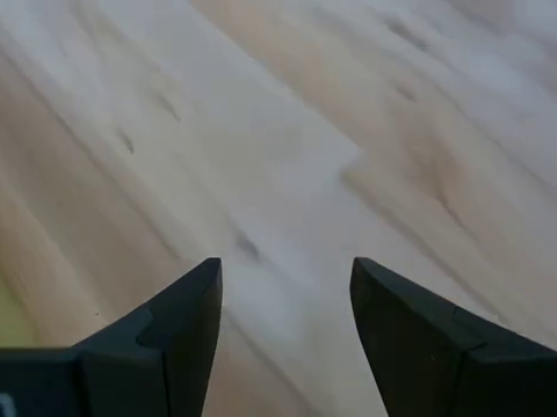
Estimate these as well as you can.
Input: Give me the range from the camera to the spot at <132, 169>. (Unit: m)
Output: 0.17 m.
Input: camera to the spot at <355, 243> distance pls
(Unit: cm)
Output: 17 cm.
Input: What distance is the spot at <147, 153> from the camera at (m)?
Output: 0.17 m.
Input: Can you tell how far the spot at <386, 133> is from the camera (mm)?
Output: 195 mm.
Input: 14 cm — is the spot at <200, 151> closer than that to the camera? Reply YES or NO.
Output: NO.
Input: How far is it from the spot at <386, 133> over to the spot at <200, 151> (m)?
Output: 0.09 m.
